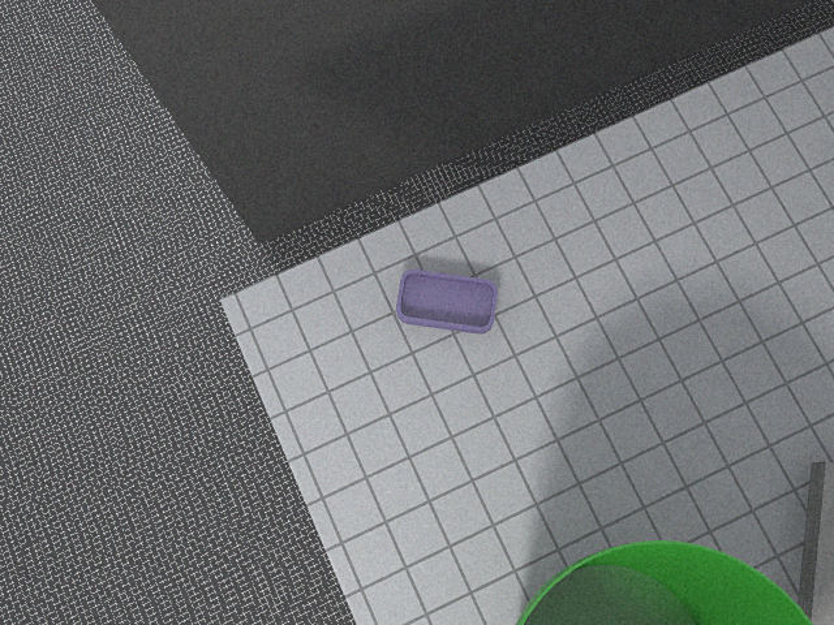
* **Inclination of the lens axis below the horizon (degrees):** 77
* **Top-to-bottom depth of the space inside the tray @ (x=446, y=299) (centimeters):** 0.8
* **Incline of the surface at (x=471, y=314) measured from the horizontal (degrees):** 0
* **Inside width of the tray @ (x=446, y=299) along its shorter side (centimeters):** 3.2
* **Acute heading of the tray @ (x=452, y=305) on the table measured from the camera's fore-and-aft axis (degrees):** 78
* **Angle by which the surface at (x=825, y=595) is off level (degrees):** 0
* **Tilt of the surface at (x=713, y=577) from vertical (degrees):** 10
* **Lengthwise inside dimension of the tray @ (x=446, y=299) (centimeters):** 6.4
